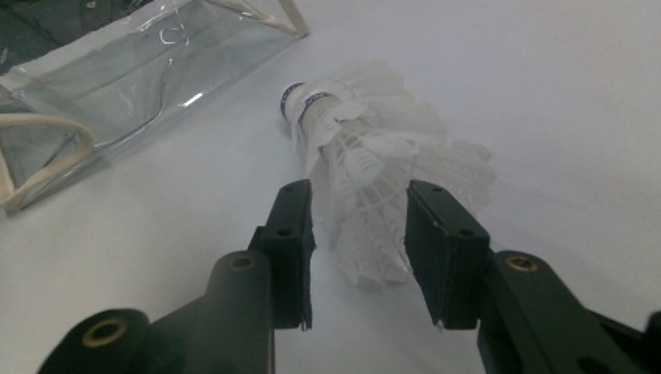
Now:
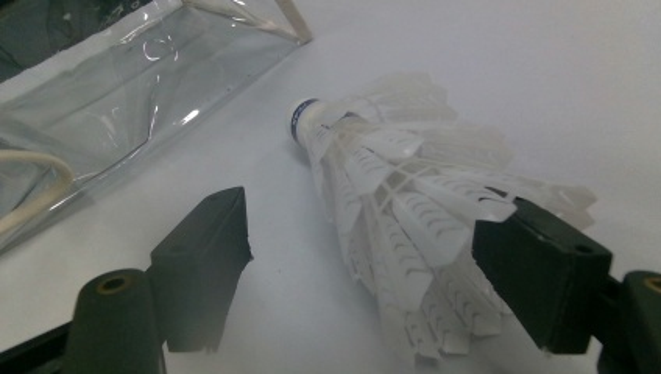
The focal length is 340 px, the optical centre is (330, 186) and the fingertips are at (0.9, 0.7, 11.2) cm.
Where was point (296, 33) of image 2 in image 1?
[295, 28]
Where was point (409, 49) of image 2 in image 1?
[393, 45]
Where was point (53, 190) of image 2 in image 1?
[77, 153]
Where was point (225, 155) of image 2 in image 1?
[225, 129]
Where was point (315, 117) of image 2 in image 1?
[300, 97]
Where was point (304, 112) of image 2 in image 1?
[292, 93]
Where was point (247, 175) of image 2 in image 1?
[243, 146]
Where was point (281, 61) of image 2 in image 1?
[280, 52]
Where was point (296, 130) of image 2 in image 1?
[285, 108]
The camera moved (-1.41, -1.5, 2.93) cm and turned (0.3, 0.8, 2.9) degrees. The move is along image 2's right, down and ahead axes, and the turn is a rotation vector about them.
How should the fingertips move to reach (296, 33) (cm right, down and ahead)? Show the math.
Same point in image 1: (295, 28)
Lens distortion: small
Corrected for the turn = (295, 28) rotated by (-0.3, -0.8, -2.9) degrees = (282, 32)
Disparity in x = 282 - 296 = -14 px
Pixels from centre = 282 - 330 = -48 px
Depth = (focal length × move right - pixels from centre × move ahead) / disparity = (340 × (-1.41) - (-48) × 2.93) / (-14) = (-479.4 - (-140.64)) / (-14) = -338.76 / (-14) = 24.2 cm
Right of the camera = (x - centre x) × depth / focal length = (296 - 330) × 24.2 / 340 = -2.4 cm
Down from the camera = (y - centre y) × depth / focal length = (33 - 186) × 24.2 / 340 = -10.9 cm
Offset = (right, down, depth) - fingertips = (-2.4, -10.9, 24.2) - (0.9, 0.7, 11.2) = (-3.3, -11.6, 13.0) cm
Between the fingers? no
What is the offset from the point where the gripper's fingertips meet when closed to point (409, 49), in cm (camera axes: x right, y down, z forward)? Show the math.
Same point in image 1: (393, 45)
Lens distortion: small
Corrected for the turn = (393, 45) rotated by (-0.3, -0.8, -2.9) degrees = (381, 45)
Disparity in x = 381 - 409 = -28 px
Pixels from centre = 381 - 330 = 51 px
Depth = (focal length × move right - pixels from centre × move ahead) / disparity = (340 × (-1.41) - 51 × 2.93) / (-28) = (-479.4 - 149.43) / (-28) = -628.83 / (-28) = 22.5 cm
Right of the camera = (x - centre x) × depth / focal length = (409 - 330) × 22.5 / 340 = 5.2 cm
Down from the camera = (y - centre y) × depth / focal length = (49 - 186) × 22.5 / 340 = -9.1 cm
Offset = (right, down, depth) - fingertips = (5.2, -9.1, 22.5) - (0.9, 0.7, 11.2) = (4.3, -9.8, 11.3) cm
Between the fingers? no
